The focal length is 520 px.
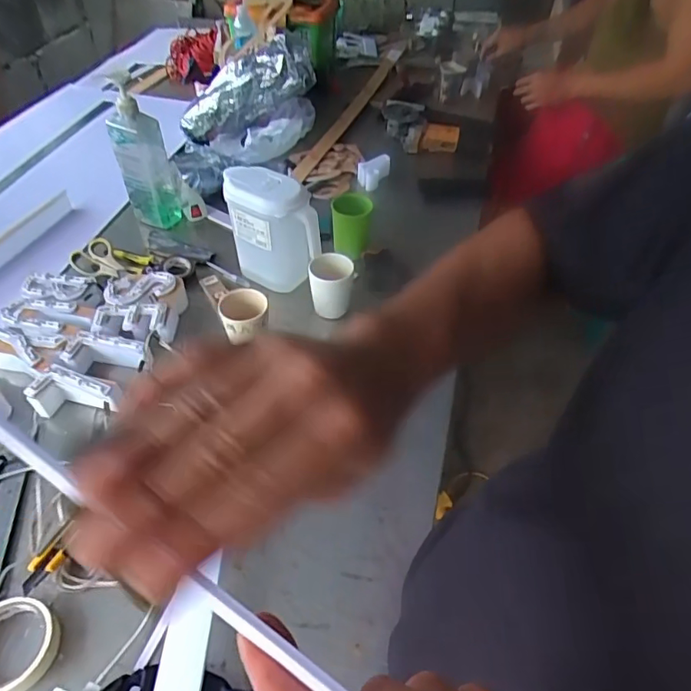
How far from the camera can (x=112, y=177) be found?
3.523ft

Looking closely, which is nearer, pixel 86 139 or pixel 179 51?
pixel 86 139

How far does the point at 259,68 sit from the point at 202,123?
215 millimetres

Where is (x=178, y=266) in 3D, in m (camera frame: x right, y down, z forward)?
(-0.318, -0.150, 0.997)

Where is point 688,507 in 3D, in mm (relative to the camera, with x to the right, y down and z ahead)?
(134, 63, 204)

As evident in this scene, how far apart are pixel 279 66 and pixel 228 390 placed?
132.8 centimetres

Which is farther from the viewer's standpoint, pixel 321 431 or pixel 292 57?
pixel 292 57

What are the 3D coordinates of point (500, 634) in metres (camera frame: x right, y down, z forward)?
(0.089, 0.165, 0.299)

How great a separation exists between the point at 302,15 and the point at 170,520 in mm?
1894

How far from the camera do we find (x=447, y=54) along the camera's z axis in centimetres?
159.1

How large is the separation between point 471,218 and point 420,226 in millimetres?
190

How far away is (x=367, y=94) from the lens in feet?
4.956

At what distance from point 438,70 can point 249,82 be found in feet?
1.846

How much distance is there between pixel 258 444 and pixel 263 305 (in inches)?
25.59

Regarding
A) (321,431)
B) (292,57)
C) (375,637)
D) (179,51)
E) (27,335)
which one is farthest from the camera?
(179,51)

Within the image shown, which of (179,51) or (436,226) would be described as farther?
(179,51)

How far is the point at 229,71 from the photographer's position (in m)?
1.414

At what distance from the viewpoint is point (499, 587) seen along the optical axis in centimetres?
31.1

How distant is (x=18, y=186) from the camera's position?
106.3 centimetres

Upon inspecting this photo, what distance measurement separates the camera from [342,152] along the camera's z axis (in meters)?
1.330

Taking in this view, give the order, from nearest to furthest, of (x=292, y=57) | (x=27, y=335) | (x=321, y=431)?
(x=321, y=431) → (x=27, y=335) → (x=292, y=57)

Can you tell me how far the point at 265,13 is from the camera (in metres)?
1.779

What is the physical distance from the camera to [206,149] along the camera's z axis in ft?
4.436
